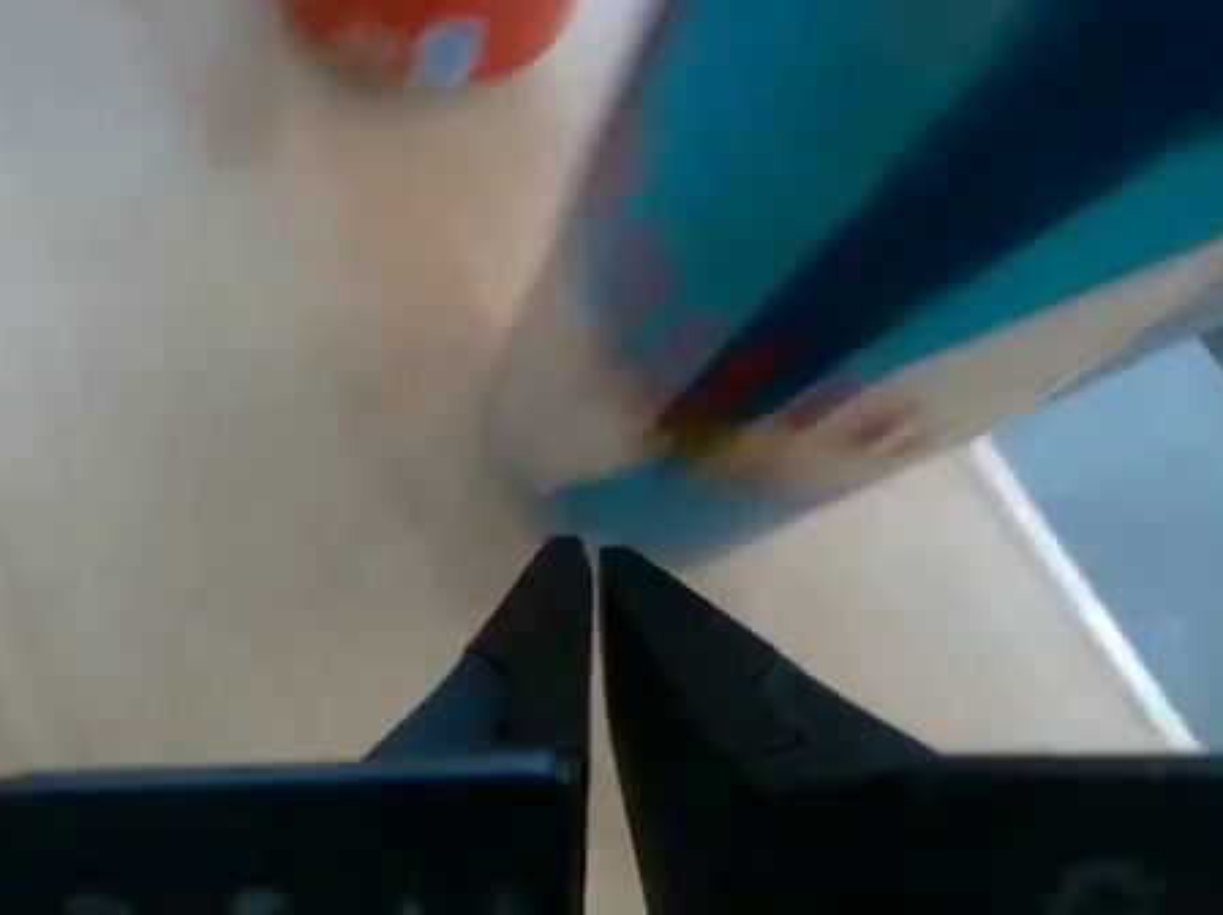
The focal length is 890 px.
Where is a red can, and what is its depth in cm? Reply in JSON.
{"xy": [437, 12], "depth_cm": 15.3}
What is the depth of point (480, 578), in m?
0.149
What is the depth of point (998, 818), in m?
0.035
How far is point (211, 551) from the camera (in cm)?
14.2
